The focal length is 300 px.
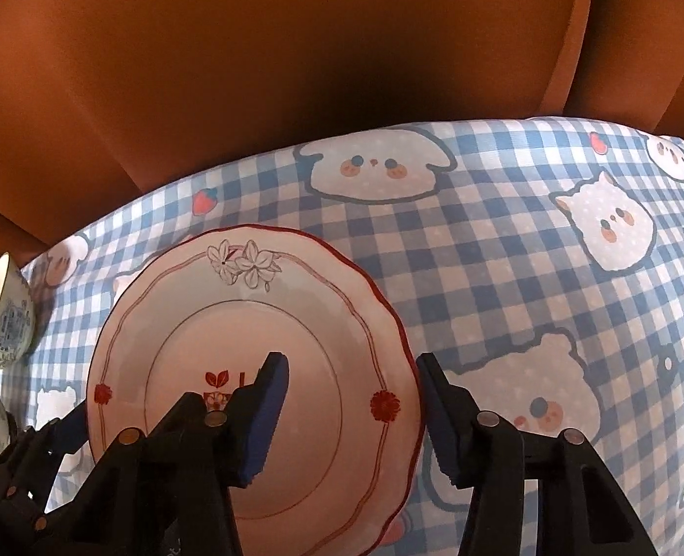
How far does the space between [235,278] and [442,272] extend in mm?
108

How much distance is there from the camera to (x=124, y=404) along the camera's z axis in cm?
12.4

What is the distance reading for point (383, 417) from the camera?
0.100m

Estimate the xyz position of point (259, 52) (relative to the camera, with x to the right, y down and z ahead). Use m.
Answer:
(-0.054, -0.146, 0.151)

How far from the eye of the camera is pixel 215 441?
64mm

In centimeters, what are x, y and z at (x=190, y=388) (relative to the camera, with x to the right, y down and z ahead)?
(-8.0, 5.7, 13.7)

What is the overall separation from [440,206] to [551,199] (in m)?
0.084

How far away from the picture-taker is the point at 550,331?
129 millimetres

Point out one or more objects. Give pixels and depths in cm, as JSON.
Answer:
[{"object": "plate", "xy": [235, 321], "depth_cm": 14.7}, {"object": "blue-and-white bear tablecloth", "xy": [500, 267], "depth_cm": 15.1}]

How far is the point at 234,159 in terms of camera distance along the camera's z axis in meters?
0.226

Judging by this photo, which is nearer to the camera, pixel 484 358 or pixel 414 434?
pixel 414 434

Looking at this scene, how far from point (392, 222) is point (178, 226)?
0.157m

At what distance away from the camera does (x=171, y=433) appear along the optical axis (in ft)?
0.217

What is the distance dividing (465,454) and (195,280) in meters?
0.145

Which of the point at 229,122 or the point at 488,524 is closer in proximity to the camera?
the point at 488,524

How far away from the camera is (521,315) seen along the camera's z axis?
0.136 meters

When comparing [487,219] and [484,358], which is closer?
[484,358]

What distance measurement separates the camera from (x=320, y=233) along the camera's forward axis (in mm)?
178
